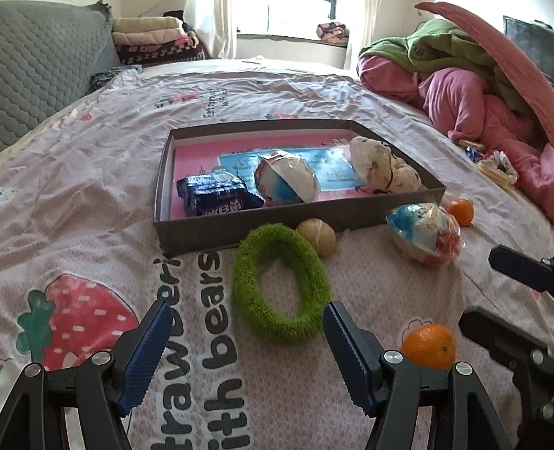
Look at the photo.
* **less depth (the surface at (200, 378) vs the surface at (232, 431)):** The surface at (232, 431)
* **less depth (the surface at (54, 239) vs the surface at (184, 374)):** The surface at (184, 374)
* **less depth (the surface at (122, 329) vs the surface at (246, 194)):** The surface at (122, 329)
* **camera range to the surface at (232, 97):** 57.7 cm
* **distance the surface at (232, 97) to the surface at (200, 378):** 60.6 cm
